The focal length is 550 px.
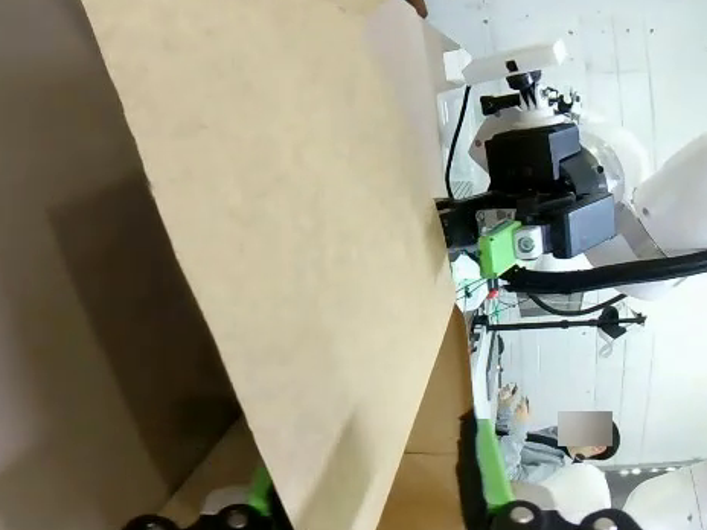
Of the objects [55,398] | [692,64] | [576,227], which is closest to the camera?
[55,398]

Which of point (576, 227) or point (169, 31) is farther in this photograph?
point (576, 227)

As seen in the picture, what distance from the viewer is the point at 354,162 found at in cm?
21.1

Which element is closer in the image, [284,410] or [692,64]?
[284,410]

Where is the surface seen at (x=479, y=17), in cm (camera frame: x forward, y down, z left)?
(272.9, -133.9, -67.9)

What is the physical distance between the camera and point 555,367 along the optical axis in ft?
10.825

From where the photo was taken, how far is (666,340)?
3035 mm

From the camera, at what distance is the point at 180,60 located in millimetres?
111

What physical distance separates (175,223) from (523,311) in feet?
8.145

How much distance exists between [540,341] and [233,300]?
3399 mm

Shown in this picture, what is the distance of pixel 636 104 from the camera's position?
2657mm

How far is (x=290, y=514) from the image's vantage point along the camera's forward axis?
0.111m

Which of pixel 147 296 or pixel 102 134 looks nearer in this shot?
pixel 102 134

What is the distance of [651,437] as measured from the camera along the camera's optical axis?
10.760ft

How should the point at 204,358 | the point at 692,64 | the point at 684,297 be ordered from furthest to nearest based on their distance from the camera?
the point at 684,297
the point at 692,64
the point at 204,358

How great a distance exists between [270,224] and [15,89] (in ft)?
0.305

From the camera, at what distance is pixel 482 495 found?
0.113 m

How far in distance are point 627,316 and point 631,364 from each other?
1312mm

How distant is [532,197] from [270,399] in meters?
0.283

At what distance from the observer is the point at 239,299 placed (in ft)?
0.385

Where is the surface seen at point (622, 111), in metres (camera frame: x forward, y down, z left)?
(2.691, -0.842, -1.465)

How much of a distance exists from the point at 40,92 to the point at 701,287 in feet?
11.469

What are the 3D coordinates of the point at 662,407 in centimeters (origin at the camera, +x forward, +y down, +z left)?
(318.8, 93.1, -205.4)
